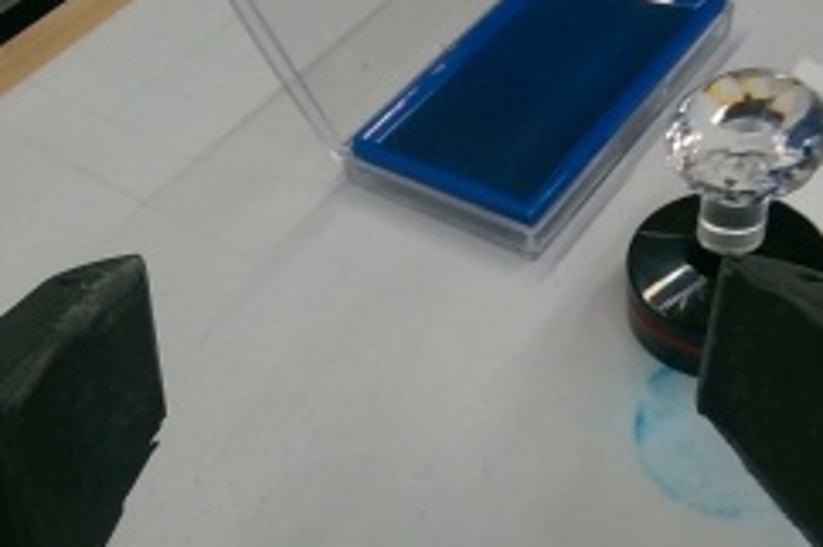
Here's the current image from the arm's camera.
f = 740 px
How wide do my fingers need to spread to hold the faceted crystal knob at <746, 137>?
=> 3.0 centimeters
